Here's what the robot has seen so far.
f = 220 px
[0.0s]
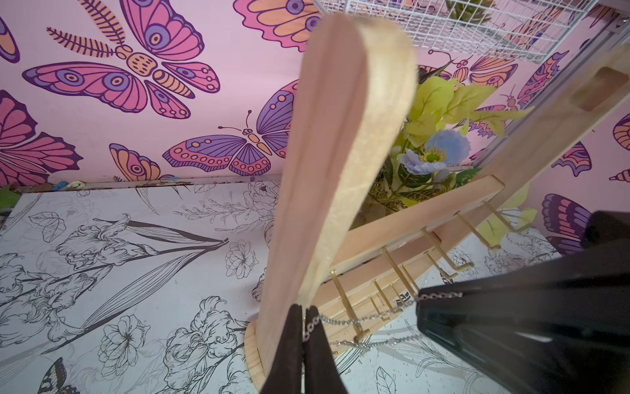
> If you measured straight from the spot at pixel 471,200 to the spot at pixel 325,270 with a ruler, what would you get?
About 6.3 in
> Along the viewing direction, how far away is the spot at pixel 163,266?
About 13.9 in
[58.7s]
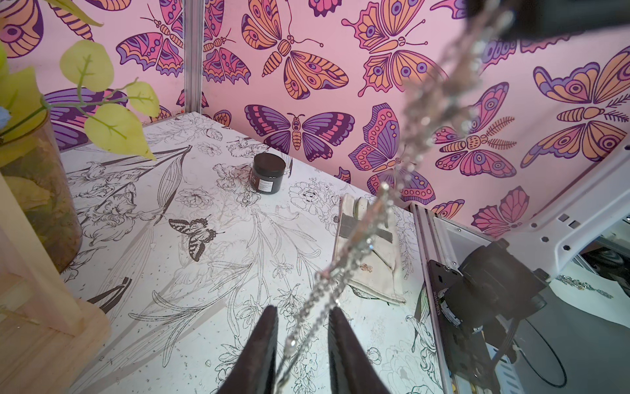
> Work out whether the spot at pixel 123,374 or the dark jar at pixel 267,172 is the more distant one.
The dark jar at pixel 267,172
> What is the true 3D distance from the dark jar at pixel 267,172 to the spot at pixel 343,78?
About 11.8 in
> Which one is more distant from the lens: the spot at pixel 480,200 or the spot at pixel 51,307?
The spot at pixel 480,200
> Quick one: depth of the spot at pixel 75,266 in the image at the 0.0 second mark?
About 13.0 in
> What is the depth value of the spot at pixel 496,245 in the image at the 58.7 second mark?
About 12.4 in
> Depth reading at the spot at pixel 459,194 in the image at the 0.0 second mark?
About 7.0 in
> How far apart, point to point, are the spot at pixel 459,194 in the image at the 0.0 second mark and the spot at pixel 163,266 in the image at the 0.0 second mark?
About 16.0 in
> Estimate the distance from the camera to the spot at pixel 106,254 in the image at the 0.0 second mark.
About 13.7 in
